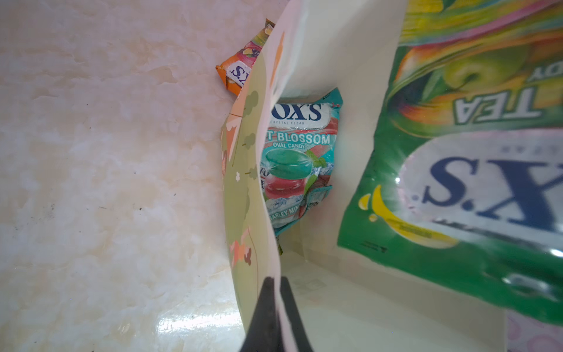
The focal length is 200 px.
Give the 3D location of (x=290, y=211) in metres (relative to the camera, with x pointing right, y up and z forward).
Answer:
(0.017, -0.041, 0.239)

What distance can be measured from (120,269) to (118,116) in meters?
0.19

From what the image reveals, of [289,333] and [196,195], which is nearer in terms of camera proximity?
[289,333]

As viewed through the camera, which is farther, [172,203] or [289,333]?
[172,203]

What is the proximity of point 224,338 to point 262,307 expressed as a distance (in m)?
0.29

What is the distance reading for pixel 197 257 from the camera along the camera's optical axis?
0.29m

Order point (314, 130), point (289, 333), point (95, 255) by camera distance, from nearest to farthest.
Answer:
point (289, 333), point (314, 130), point (95, 255)

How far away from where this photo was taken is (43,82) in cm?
25.4

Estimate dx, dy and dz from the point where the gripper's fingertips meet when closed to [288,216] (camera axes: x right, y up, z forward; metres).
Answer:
(0.014, 0.003, 0.149)

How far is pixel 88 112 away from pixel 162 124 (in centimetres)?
9.0

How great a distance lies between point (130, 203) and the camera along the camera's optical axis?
270 millimetres

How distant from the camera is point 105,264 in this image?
0.25 meters

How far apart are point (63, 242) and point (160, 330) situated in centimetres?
16.0

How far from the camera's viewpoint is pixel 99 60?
0.912ft

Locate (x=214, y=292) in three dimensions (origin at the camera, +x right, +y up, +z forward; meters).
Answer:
(-0.091, -0.163, 0.290)

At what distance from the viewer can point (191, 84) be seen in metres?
0.32

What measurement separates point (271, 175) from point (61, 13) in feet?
1.19

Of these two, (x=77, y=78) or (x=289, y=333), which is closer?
(x=289, y=333)

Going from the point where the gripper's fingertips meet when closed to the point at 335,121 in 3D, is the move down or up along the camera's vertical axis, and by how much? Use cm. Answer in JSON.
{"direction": "up", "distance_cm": 11.0}

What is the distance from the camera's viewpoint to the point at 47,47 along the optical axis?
0.26 m

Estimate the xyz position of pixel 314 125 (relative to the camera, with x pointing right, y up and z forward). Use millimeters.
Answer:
(43, 52, 224)

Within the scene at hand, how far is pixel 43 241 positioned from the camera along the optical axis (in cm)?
23.6

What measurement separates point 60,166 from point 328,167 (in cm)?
33.8

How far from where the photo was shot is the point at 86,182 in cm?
25.7

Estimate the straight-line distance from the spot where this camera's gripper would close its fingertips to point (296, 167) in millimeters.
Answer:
141

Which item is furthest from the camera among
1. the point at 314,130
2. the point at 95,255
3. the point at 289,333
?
the point at 95,255

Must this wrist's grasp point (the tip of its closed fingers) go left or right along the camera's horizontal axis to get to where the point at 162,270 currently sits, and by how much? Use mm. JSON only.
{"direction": "left", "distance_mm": 158}
